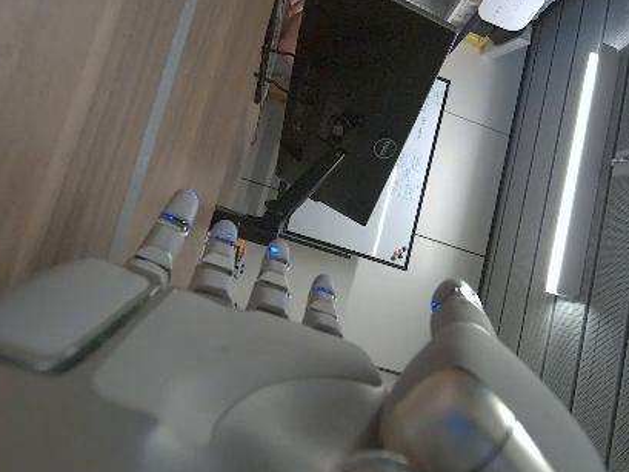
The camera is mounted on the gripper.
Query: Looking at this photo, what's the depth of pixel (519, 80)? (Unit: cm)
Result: 250.9 centimetres
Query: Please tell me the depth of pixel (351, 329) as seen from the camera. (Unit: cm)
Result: 234.4 centimetres
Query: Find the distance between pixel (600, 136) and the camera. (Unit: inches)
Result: 64.3 inches
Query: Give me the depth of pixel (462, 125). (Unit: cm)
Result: 249.4 centimetres
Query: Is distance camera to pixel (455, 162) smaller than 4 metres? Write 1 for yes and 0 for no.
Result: 1
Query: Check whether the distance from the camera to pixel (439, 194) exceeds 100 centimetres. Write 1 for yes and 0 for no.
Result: 1
